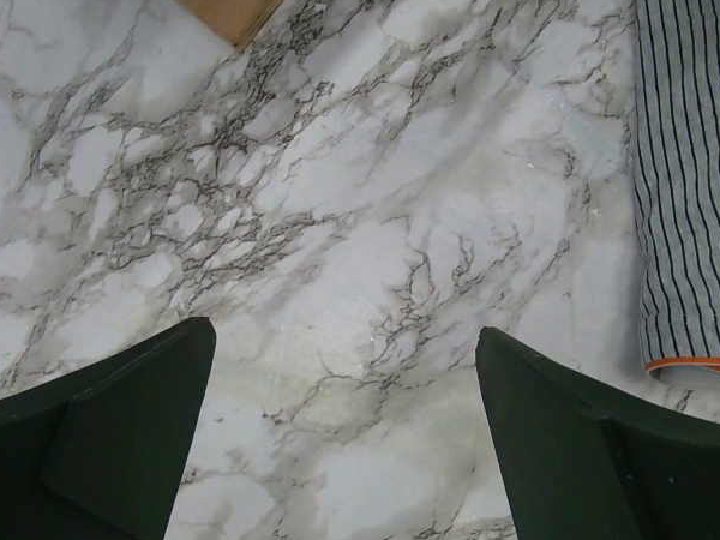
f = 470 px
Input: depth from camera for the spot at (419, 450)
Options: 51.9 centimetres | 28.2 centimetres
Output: 28.2 centimetres
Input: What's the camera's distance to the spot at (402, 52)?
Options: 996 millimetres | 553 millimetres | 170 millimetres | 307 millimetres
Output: 307 millimetres
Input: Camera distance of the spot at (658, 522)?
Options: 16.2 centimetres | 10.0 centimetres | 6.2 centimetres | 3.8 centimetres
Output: 6.2 centimetres
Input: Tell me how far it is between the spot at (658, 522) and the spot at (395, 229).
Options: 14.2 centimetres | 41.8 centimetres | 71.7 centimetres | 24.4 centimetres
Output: 24.4 centimetres
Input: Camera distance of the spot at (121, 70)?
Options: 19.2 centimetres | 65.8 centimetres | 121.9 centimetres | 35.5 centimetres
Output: 35.5 centimetres
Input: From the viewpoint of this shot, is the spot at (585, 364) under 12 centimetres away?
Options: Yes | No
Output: No
